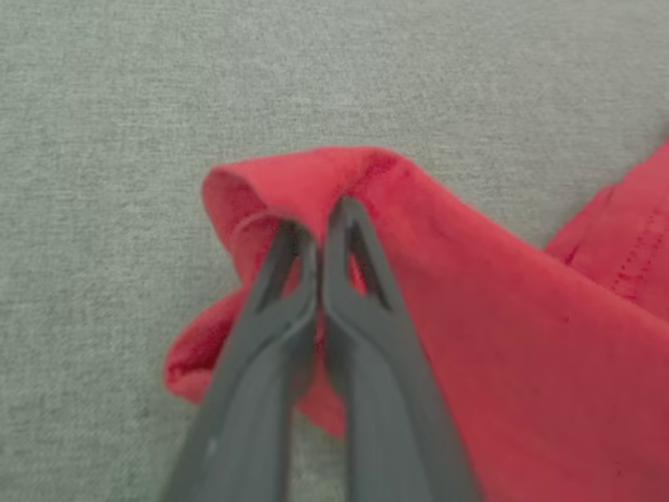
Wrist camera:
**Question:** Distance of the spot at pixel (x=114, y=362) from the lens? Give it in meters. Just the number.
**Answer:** 0.138

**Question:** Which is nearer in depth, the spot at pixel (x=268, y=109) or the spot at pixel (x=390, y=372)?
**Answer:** spot at pixel (x=390, y=372)

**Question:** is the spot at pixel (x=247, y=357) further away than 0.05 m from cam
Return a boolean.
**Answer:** true

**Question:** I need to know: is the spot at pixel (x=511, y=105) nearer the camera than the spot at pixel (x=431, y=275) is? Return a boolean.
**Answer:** false

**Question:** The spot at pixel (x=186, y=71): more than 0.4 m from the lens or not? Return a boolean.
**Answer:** false

